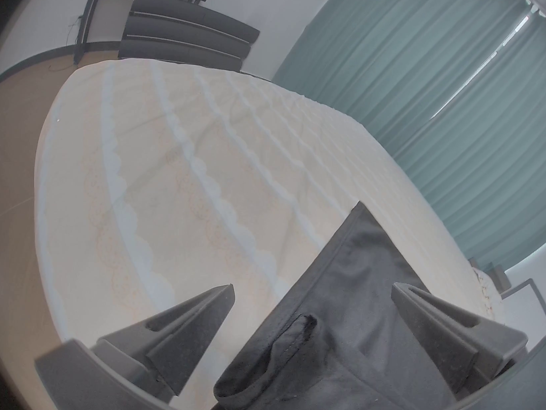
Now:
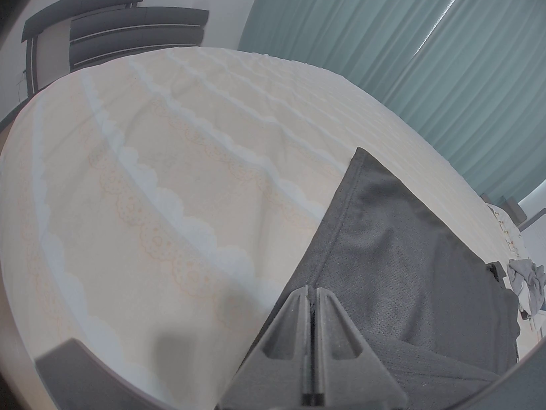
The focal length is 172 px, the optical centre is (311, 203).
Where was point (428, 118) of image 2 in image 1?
[432, 178]
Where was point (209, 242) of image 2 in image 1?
[251, 244]
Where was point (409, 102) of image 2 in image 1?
[418, 160]
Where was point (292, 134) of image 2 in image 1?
[313, 180]
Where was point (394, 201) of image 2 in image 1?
[378, 249]
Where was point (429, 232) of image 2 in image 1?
[401, 278]
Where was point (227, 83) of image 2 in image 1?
[271, 121]
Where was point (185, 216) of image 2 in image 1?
[237, 223]
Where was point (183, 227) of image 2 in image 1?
[236, 231]
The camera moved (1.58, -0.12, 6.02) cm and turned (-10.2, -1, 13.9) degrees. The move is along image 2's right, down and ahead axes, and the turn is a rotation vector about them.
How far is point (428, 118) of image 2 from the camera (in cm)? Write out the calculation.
In image 1: (432, 178)
Lens distortion: too large to triangulate
Estimated depth ≈ 117.0 cm
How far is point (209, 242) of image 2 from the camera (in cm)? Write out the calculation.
In image 1: (251, 244)
Lens distortion: too large to triangulate
Estimated depth ≈ 8.8 cm
